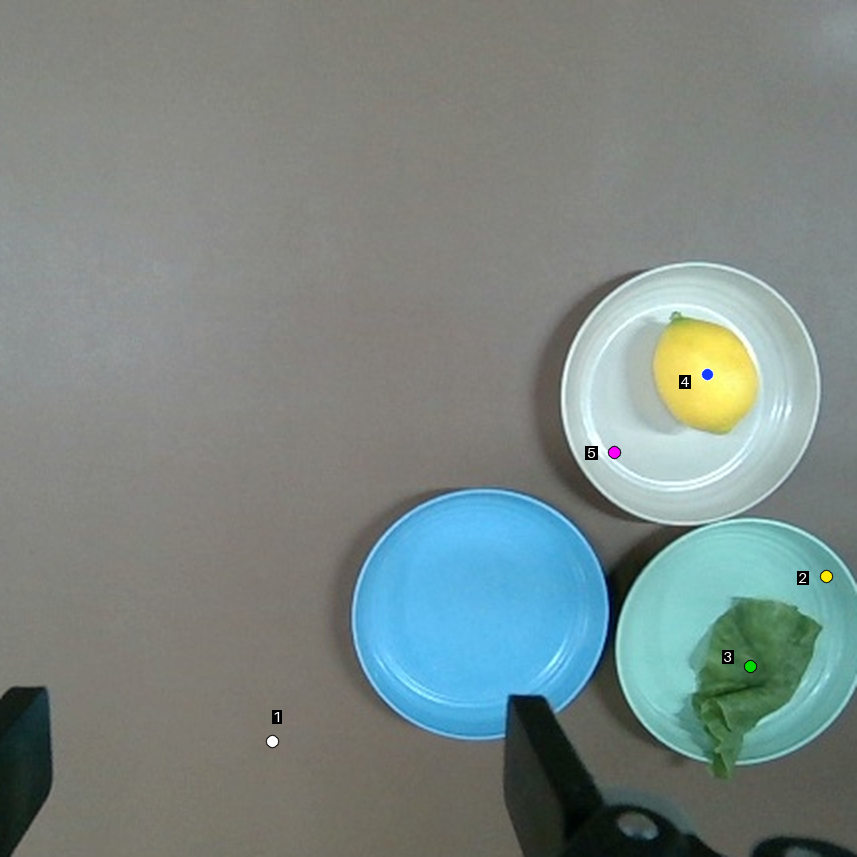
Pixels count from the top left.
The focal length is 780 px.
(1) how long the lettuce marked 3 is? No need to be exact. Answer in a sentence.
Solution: The span of the lettuce marked 3 along its longest direction is 12 centimeters.
